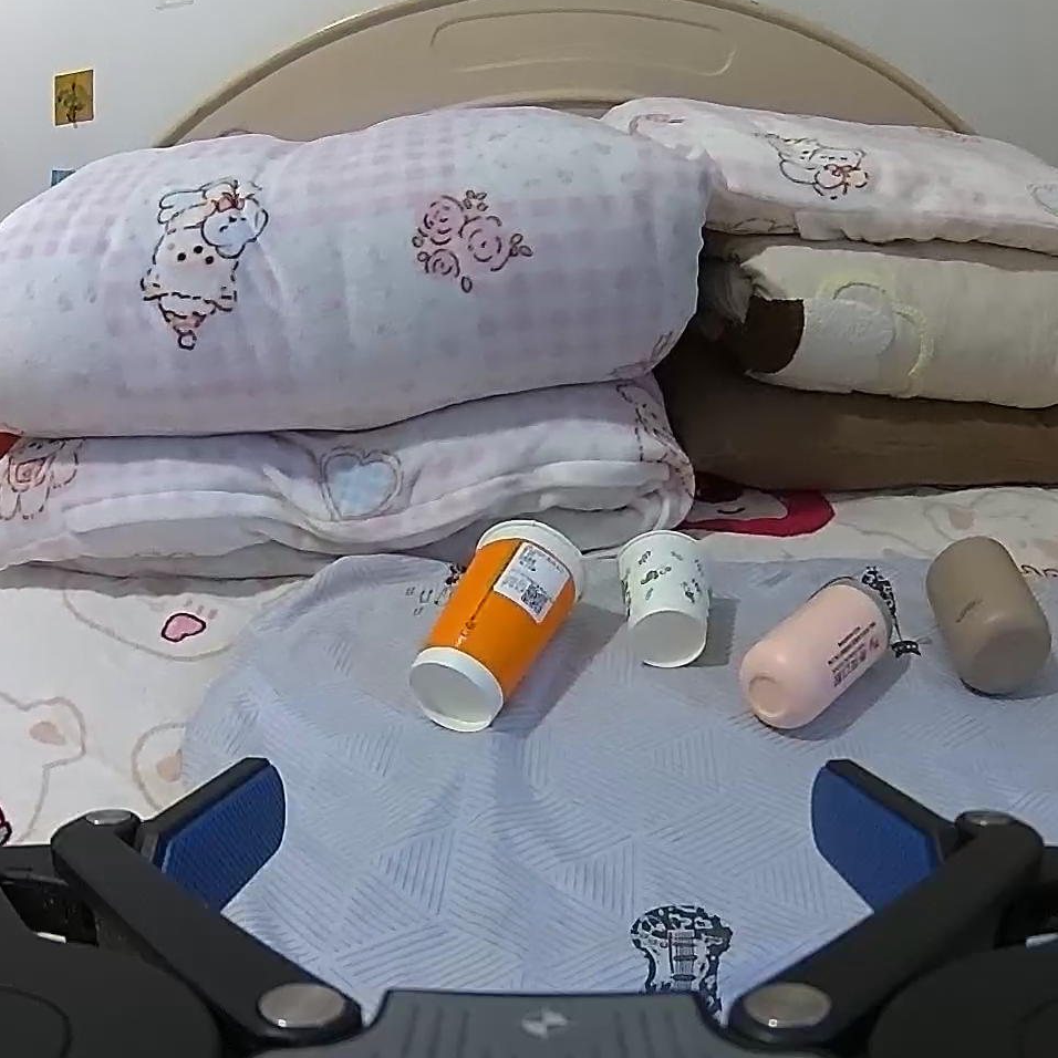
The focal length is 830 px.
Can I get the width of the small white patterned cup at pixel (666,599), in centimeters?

6

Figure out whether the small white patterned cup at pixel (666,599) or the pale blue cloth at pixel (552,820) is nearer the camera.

pale blue cloth

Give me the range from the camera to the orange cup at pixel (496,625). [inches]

20

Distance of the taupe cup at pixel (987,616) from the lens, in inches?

20

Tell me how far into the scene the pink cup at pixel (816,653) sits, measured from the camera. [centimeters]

50

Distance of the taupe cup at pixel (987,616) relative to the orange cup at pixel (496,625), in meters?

0.34

